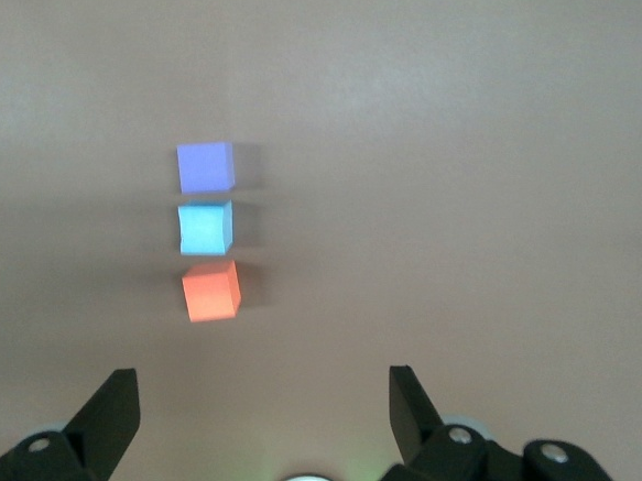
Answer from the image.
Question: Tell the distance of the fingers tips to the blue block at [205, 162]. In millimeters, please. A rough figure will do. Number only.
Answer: 393

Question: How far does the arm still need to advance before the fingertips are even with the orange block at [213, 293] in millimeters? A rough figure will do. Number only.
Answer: 396

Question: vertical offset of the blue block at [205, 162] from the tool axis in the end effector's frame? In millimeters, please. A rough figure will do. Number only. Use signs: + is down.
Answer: -86

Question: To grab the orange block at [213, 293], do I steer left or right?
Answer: left

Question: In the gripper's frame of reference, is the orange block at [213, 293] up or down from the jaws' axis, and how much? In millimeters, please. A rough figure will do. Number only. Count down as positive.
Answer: 86

